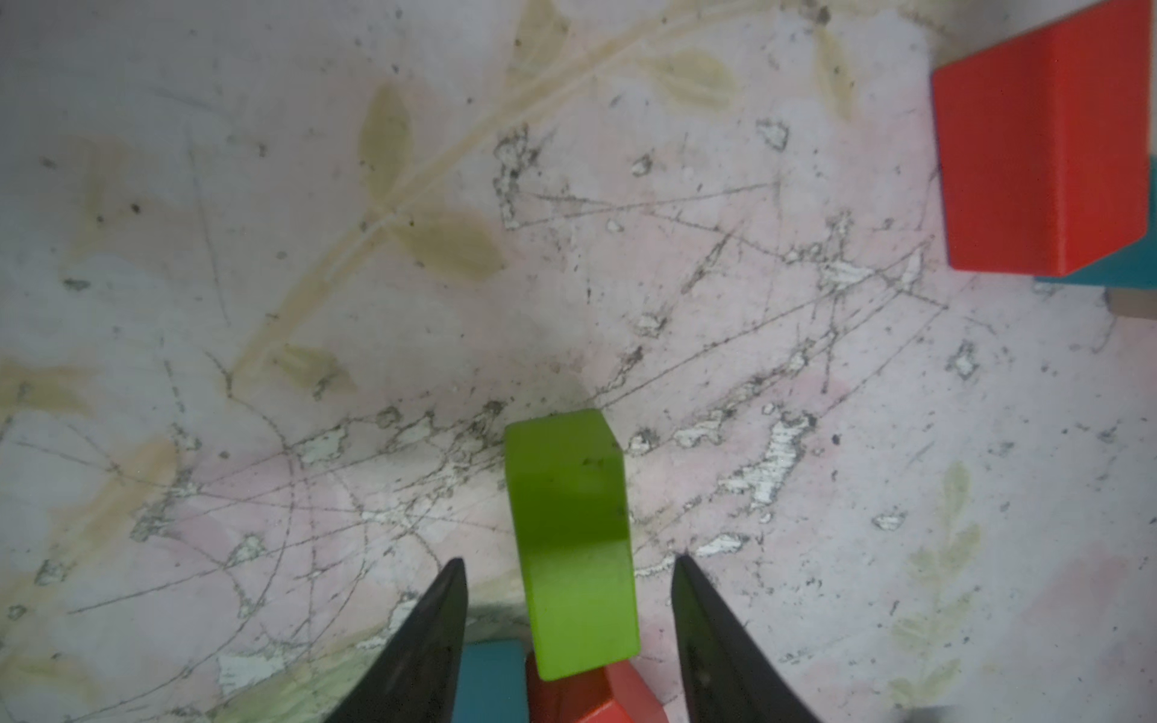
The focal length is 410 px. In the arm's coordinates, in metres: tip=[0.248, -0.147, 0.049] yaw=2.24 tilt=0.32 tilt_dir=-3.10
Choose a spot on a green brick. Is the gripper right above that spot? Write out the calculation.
Green brick: pixel (564, 455)
Going straight down, the gripper lands at: (565, 556)
Gap right in the image ≈ 0.000 m
Gap up in the image ≈ 0.024 m
Image right, in the arm's axes = (cos(yaw), sin(yaw)) = (cos(2.24), sin(2.24)) = (-0.620, 0.784)
Image up, in the arm's axes = (-sin(yaw), cos(yaw)) = (-0.784, -0.620)
Move = gap right * image right + gap up * image up = 0.000 * (-0.620, 0.784) + 0.024 * (-0.784, -0.620) = (-0.019, -0.015) m
Goal = tip + move = (0.248, -0.147) + (-0.019, -0.015) = (0.229, -0.162) m
Length of the move = sqrt((-0.019)^2 + (-0.015)^2) = 0.024 m
Lined up (within 0.02 m)? 0.024 >= 0.02, so no
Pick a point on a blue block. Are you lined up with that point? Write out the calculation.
Blue block: pixel (492, 673)
Going straight down, the gripper lands at: (565, 556)
Gap right in the image ≈ -0.022 m
Gap up in the image ≈ -0.052 m
Image right, in the arm's axes = (cos(yaw), sin(yaw)) = (cos(2.24), sin(2.24)) = (-0.620, 0.784)
Image up, in the arm's axes = (-sin(yaw), cos(yaw)) = (-0.784, -0.620)
Move = gap right * image right + gap up * image up = -0.022 * (-0.620, 0.784) + (-0.052) * (-0.784, -0.620) = (0.054, 0.015) m
Goal = tip + move = (0.248, -0.147) + (0.054, 0.015) = (0.302, -0.132) m
Length of the move = sqrt(0.054^2 + 0.015^2) = 0.056 m
Lined up (within 0.02 m)? 0.056 >= 0.02, so no
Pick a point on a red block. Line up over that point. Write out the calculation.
Red block: pixel (1042, 106)
Going straight down, the gripper lands at: (565, 556)
Gap right in the image ≈ 0.122 m
Gap up in the image ≈ 0.104 m
Image right, in the arm's axes = (cos(yaw), sin(yaw)) = (cos(2.24), sin(2.24)) = (-0.620, 0.784)
Image up, in the arm's axes = (-sin(yaw), cos(yaw)) = (-0.784, -0.620)
Move = gap right * image right + gap up * image up = 0.122 * (-0.620, 0.784) + 0.104 * (-0.784, -0.620) = (-0.157, 0.031) m
Goal = tip + move = (0.248, -0.147) + (-0.157, 0.031) = (0.091, -0.116) m
Length of the move = sqrt((-0.157)^2 + 0.031^2) = 0.160 m
Lined up before the move (within 0.02 m)? 0.160 >= 0.02, so no
